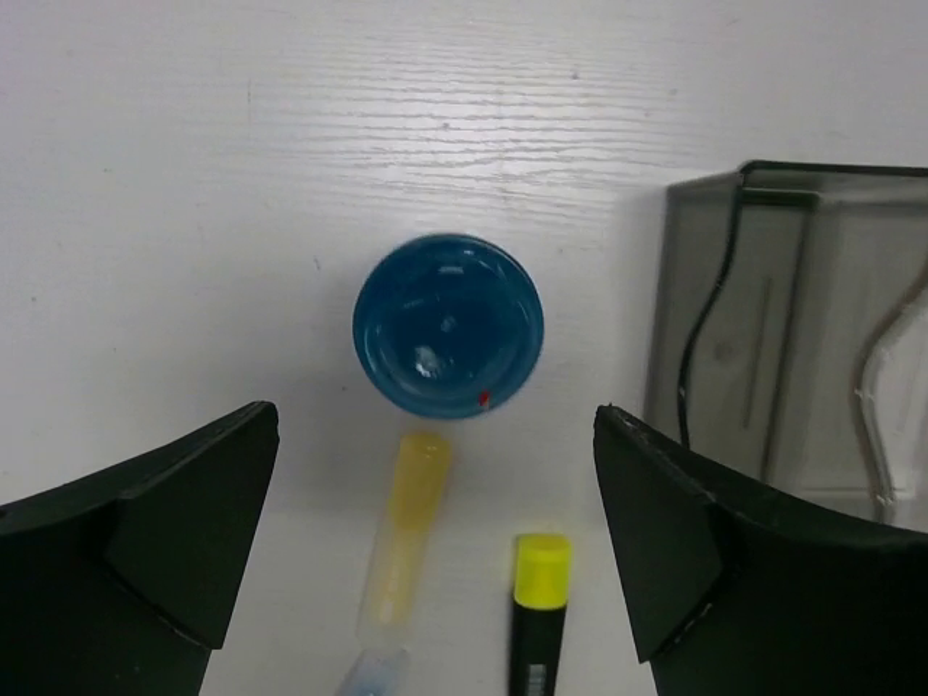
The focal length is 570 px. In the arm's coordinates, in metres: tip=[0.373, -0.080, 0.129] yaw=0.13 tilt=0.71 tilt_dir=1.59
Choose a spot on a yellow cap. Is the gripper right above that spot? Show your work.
Yellow cap: pixel (543, 554)
Spot straight below the gripper: (426, 379)
Gap right in the image ≈ 0.058 m
Gap up in the image ≈ -0.101 m
Image right, in the arm's axes = (cos(yaw), sin(yaw)) = (cos(0.13), sin(0.13)) = (0.992, 0.130)
Image up, in the arm's axes = (-sin(yaw), cos(yaw)) = (-0.130, 0.992)
Move = gap right × image right + gap up × image up = 0.058 × (0.992, 0.130) + (-0.101) × (-0.130, 0.992) = (0.071, -0.093) m
Target = tip + move = (0.373, -0.080) + (0.071, -0.093) = (0.444, -0.173) m
Length of the move = √(0.071² + (-0.093)²) = 0.117 m
Lined up (within 0.02 m)? 0.117 ≥ 0.02, so no
